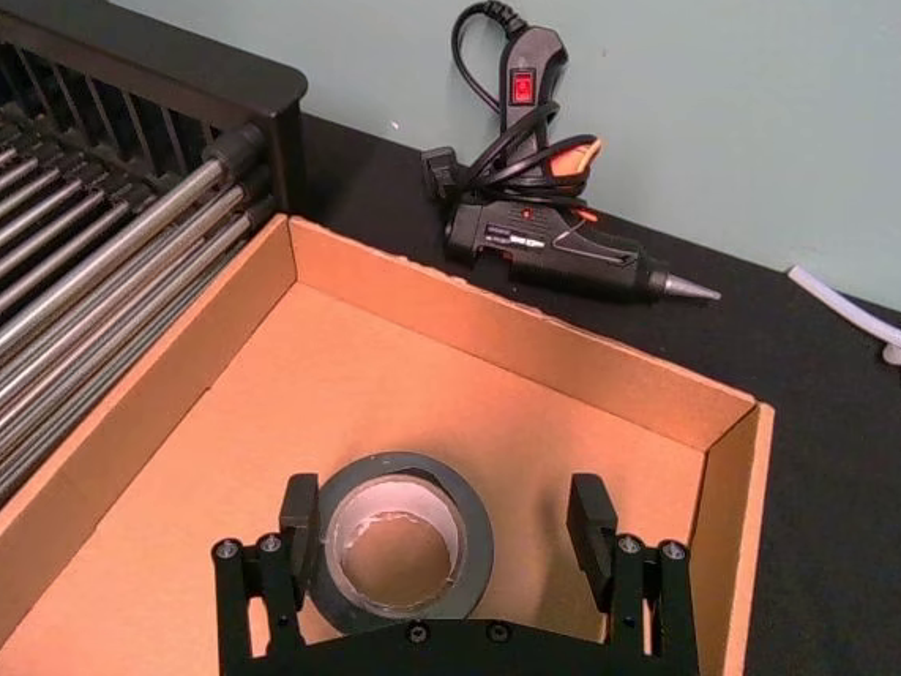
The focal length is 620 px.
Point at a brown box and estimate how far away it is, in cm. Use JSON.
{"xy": [327, 353], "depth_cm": 26.5}
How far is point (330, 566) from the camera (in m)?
0.18
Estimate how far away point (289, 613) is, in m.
0.14
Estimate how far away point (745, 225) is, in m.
0.29
